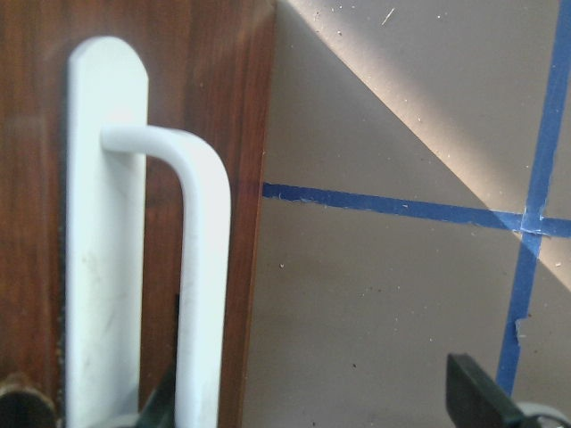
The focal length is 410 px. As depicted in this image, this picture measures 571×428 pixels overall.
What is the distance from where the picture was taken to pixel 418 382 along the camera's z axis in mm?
253

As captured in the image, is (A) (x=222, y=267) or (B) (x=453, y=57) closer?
(A) (x=222, y=267)

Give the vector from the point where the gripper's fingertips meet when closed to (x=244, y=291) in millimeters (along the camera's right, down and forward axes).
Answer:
(-38, -12, 93)

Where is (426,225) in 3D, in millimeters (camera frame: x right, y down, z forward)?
(82, 6, 242)

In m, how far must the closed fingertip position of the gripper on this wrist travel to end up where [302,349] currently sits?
0.114

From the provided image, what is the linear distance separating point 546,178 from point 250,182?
162 millimetres

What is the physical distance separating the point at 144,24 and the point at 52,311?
0.090 metres

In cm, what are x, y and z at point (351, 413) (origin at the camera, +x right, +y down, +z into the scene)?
(4.1, 12.7, 26.6)

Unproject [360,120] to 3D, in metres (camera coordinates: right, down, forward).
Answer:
(0.044, -0.056, 0.246)

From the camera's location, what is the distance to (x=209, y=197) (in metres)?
0.105

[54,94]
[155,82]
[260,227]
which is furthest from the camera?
[260,227]

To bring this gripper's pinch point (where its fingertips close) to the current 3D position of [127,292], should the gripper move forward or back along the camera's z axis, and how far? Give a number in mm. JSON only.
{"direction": "back", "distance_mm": 32}

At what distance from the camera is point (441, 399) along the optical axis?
0.820 ft

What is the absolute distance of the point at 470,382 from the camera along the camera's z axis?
126 mm

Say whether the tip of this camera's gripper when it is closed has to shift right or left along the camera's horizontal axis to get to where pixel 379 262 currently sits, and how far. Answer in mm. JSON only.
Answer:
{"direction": "right", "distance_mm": 44}

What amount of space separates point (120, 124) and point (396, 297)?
0.191m

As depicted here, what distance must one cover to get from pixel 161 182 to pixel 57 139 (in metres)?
0.041

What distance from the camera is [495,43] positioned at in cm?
22.3

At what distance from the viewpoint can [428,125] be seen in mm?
236

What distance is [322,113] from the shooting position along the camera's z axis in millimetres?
252

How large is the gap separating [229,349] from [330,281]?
7.4 cm

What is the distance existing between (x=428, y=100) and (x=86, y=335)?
0.677 ft

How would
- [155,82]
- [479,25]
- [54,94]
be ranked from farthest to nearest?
[479,25], [155,82], [54,94]

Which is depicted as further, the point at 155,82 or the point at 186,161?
the point at 155,82

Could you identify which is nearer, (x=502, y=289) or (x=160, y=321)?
(x=160, y=321)

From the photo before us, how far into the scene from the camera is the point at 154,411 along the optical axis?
0.367 ft

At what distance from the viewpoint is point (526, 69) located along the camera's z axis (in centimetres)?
22.0
